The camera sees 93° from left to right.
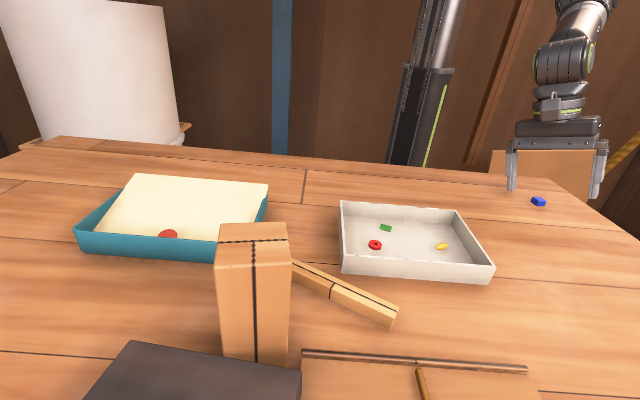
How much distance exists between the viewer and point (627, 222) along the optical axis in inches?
79.49

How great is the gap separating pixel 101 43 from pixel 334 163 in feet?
2.94

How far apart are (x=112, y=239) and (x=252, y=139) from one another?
5.723 ft

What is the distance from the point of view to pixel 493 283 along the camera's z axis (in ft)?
1.23

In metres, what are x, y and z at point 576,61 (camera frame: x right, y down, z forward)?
(0.382, -0.206, 0.455)

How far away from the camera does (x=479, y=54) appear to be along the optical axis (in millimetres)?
1738

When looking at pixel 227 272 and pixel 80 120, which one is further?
pixel 80 120

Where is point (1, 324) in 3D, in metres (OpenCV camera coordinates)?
(-0.285, 0.111, 0.273)

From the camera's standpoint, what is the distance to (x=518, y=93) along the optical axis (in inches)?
72.29

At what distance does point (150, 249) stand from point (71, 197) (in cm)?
22.0

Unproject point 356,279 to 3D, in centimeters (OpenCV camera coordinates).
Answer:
(4.3, 9.4, 36.1)

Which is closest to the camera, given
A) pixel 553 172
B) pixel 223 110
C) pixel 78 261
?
pixel 78 261

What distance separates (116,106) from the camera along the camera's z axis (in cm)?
107.1

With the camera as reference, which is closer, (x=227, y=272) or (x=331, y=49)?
(x=227, y=272)

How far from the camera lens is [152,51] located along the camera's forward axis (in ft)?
3.63

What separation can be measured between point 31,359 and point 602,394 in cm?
48.2

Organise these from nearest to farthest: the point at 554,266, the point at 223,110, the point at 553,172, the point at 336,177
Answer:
the point at 554,266 < the point at 336,177 < the point at 553,172 < the point at 223,110

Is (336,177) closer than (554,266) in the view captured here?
No

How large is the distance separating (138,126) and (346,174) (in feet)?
3.05

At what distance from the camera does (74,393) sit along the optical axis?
23.0 cm

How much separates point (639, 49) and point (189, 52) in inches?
100.12

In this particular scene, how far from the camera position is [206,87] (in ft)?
6.11

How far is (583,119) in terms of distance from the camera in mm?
477
